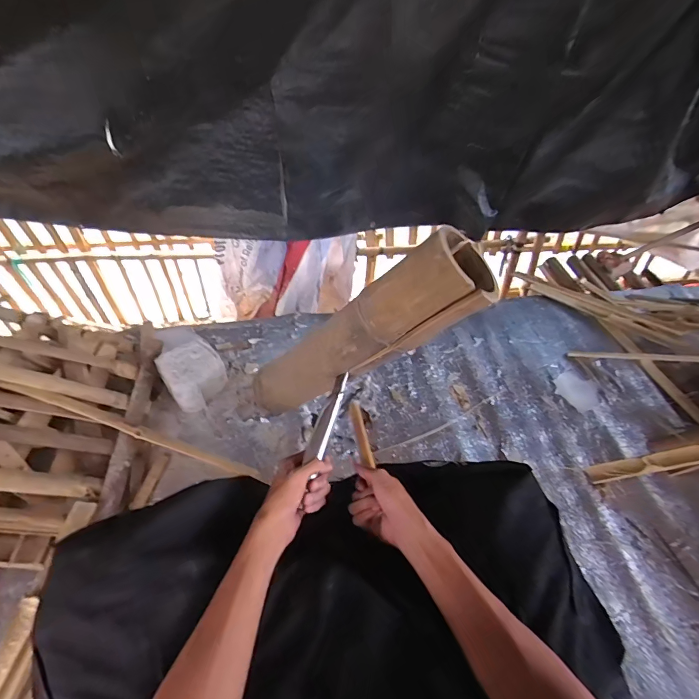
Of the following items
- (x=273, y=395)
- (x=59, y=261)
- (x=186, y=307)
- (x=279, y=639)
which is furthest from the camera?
(x=186, y=307)

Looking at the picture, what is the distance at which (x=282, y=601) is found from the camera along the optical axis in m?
0.472

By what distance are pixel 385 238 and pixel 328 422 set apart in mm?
1177

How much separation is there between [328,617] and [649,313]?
1058mm

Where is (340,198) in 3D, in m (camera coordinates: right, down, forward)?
(-0.028, -0.483, 1.260)

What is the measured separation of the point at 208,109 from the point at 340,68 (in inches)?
14.74

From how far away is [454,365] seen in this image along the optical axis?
94.0 centimetres

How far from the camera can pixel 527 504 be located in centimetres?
55.1

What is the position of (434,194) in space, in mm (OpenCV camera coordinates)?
(275, -504, 1276)

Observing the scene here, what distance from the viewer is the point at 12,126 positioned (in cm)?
104.3

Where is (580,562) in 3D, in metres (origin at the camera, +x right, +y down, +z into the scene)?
(0.381, 0.351, 0.648)

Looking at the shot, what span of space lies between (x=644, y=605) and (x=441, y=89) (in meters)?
1.197

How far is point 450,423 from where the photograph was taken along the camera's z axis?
83.2cm

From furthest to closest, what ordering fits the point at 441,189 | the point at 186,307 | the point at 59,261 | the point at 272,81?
the point at 186,307
the point at 59,261
the point at 441,189
the point at 272,81

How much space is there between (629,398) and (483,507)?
1.794ft

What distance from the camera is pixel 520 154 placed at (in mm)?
1212

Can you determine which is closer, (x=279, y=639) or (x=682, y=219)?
(x=279, y=639)

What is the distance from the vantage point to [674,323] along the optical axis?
947mm

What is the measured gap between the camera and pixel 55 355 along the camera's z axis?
2.568 feet

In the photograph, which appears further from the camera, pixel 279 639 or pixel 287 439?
pixel 287 439

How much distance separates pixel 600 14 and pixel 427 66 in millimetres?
417

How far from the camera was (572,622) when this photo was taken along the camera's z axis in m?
0.469

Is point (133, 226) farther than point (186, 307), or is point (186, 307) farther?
point (186, 307)
